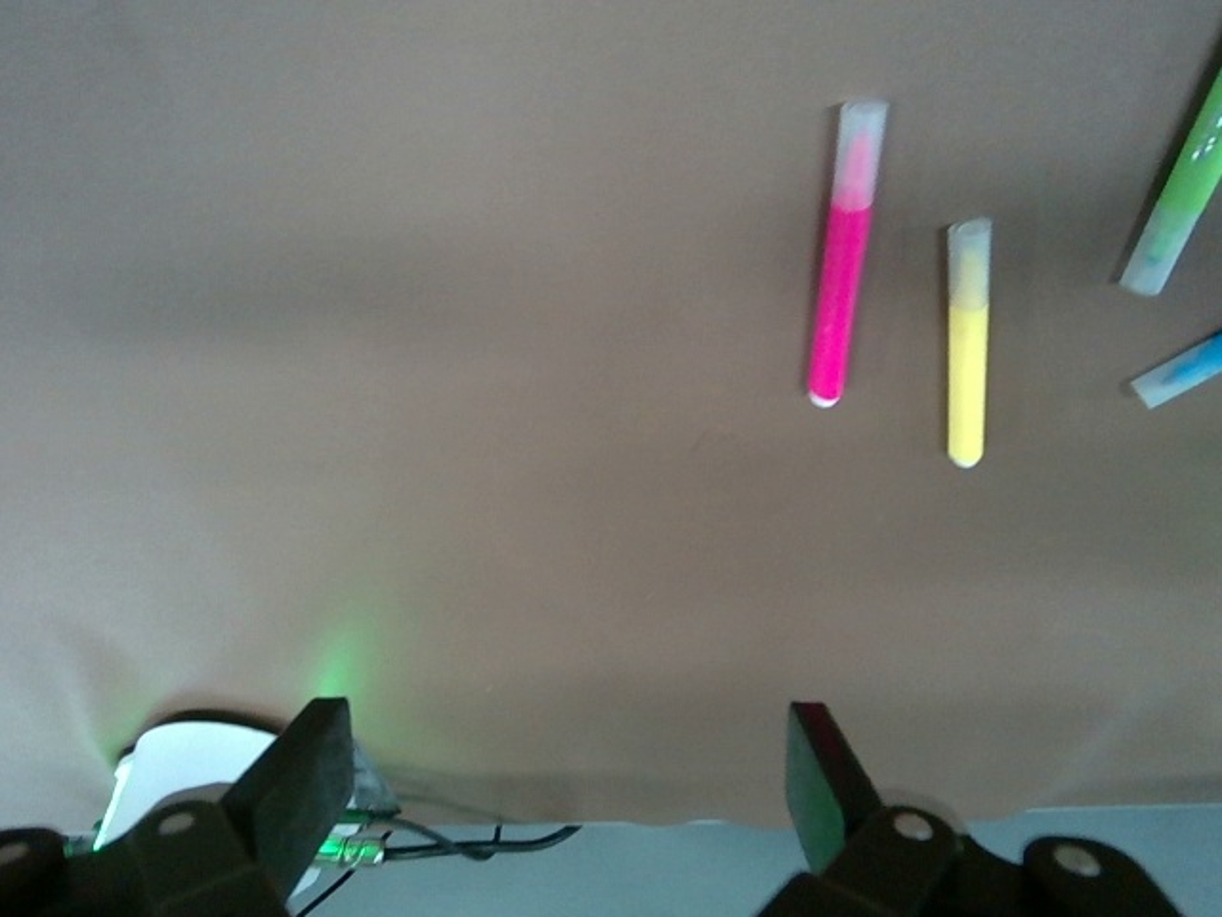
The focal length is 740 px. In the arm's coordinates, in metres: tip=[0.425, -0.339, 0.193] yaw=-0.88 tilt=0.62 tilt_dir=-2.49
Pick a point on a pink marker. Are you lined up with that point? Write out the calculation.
Pink marker: at (860, 144)
Spot straight below the gripper: (601, 302)
Error right in the picture ≈ 0.097 m
Error up in the picture ≈ 0.068 m
Picture right, in the arm's axes = (cos(yaw), sin(yaw)) = (cos(-0.88), sin(-0.88)) = (0.637, -0.771)
Picture up, in the arm's axes = (-sin(yaw), cos(yaw)) = (0.771, 0.637)
Move = error right · picture right + error up · picture up = 0.097 · (0.637, -0.771) + 0.068 · (0.771, 0.637) = (0.114, -0.031) m
New position = tip + move = (0.425, -0.339) + (0.114, -0.031) = (0.539, -0.370) m
Length of the move = √(0.114² + (-0.031)²) = 0.118 m
Lined up (within 0.02 m)? 0.118 ≥ 0.02, so no
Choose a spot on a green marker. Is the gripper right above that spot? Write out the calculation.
Green marker: at (1194, 176)
Spot straight below the gripper: (601, 302)
Error right in the picture ≈ 0.221 m
Error up in the picture ≈ 0.055 m
Picture right, in the arm's axes = (cos(yaw), sin(yaw)) = (cos(-0.88), sin(-0.88)) = (0.637, -0.771)
Picture up, in the arm's axes = (-sin(yaw), cos(yaw)) = (0.771, 0.637)
Move = error right · picture right + error up · picture up = 0.221 · (0.637, -0.771) + 0.055 · (0.771, 0.637) = (0.183, -0.135) m
New position = tip + move = (0.425, -0.339) + (0.183, -0.135) = (0.608, -0.474) m
Length of the move = √(0.183² + (-0.135)²) = 0.227 m
Lined up (within 0.02 m)? 0.227 ≥ 0.02, so no
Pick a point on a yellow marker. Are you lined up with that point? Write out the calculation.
Yellow marker: at (969, 237)
Spot straight below the gripper: (601, 302)
Error right in the picture ≈ 0.147 m
Error up in the picture ≈ 0.030 m
Picture right, in the arm's axes = (cos(yaw), sin(yaw)) = (cos(-0.88), sin(-0.88)) = (0.637, -0.771)
Picture up, in the arm's axes = (-sin(yaw), cos(yaw)) = (0.771, 0.637)
Move = error right · picture right + error up · picture up = 0.147 · (0.637, -0.771) + 0.030 · (0.771, 0.637) = (0.117, -0.094) m
New position = tip + move = (0.425, -0.339) + (0.117, -0.094) = (0.542, -0.433) m
Length of the move = √(0.117² + (-0.094)²) = 0.150 m
Lined up (within 0.02 m)? 0.150 ≥ 0.02, so no
